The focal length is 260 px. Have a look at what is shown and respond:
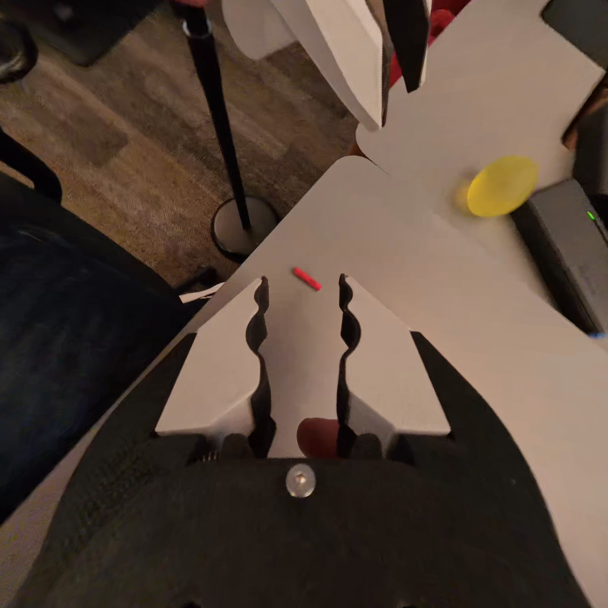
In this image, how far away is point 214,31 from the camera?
1007 millimetres

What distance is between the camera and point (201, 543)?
42 millimetres

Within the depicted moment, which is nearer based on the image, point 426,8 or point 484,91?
point 426,8

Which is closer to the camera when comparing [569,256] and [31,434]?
[31,434]

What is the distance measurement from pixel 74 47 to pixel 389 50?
1.143 m

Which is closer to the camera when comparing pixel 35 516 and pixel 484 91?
pixel 35 516

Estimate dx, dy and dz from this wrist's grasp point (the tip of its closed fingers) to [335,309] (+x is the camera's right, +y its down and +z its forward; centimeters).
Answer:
(2.3, 1.9, 3.7)

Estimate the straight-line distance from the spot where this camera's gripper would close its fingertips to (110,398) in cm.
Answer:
18.6

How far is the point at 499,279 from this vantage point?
20.8 centimetres

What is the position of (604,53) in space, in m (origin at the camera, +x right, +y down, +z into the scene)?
(0.333, -0.278, 0.282)

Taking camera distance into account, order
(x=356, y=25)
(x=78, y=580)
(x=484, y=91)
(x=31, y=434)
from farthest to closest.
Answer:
(x=484, y=91), (x=31, y=434), (x=356, y=25), (x=78, y=580)

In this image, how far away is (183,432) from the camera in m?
0.062

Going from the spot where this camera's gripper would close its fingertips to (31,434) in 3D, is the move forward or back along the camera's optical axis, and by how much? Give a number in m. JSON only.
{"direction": "forward", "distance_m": 0.027}

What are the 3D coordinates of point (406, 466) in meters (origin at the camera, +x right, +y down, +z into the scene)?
(0.021, 0.033, 0.052)

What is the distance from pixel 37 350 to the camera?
18.6cm

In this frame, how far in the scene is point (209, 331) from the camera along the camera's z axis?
0.093 metres

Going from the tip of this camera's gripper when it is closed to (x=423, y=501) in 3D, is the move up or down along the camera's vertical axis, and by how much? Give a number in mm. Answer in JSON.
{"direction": "down", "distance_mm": 51}

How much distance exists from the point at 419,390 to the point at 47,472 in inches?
10.16

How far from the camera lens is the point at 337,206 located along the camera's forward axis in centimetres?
20.2

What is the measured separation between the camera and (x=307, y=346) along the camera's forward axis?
0.599 ft

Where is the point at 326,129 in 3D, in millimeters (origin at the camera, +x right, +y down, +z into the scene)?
(90, -688, 1005)

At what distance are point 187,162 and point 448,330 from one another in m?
1.043

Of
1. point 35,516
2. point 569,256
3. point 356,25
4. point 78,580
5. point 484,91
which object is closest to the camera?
point 78,580

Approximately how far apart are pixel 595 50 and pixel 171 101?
1.151 m

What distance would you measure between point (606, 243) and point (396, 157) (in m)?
0.194

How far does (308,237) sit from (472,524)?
17.7 cm

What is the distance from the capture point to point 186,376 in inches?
2.96
